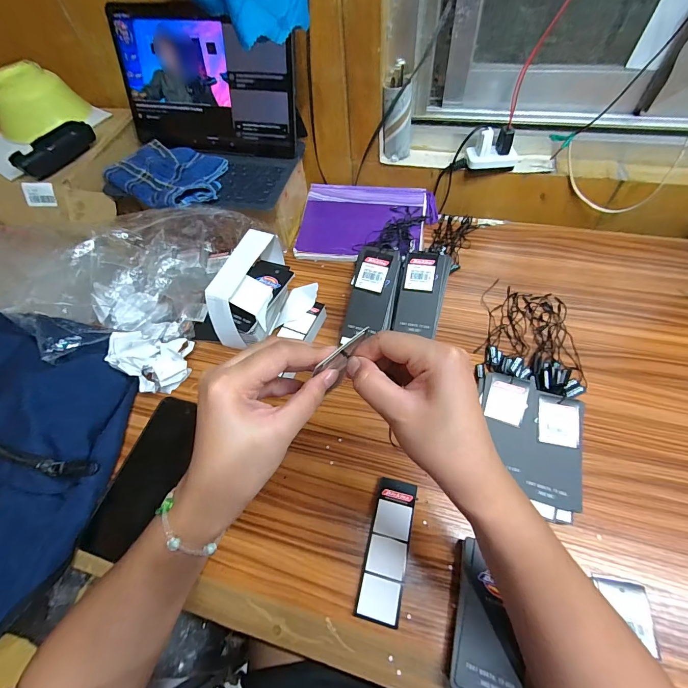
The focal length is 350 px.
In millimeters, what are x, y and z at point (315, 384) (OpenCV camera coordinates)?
(-18, 26, 227)

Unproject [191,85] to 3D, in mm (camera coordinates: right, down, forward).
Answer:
(-221, -374, 504)

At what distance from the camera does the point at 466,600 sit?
300 millimetres

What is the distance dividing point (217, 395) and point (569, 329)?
0.454m

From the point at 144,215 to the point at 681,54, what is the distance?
68.3 centimetres

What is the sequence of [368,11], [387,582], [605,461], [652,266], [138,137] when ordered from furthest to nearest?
[138,137] → [652,266] → [368,11] → [605,461] → [387,582]

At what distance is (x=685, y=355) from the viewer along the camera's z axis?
1.421 feet

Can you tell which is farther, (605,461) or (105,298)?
(105,298)

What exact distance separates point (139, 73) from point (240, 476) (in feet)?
2.008

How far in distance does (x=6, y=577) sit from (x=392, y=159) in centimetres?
68.8

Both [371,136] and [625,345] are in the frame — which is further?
[371,136]

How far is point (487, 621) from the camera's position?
0.957 ft

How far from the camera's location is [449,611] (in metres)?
0.312

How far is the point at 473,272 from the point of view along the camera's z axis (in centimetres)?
52.2

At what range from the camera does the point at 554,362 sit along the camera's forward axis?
16.82 inches

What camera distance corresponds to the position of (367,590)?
0.319 m

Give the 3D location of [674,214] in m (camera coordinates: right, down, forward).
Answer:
(0.497, -0.194, 0.523)

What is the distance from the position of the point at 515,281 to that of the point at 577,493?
294 mm

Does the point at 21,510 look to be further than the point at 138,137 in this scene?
No

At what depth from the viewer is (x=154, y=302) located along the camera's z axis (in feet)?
1.600

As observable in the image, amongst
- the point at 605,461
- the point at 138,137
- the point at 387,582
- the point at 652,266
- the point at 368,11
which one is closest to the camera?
the point at 387,582

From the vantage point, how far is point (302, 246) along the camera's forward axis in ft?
1.876

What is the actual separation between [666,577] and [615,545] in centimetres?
4.2
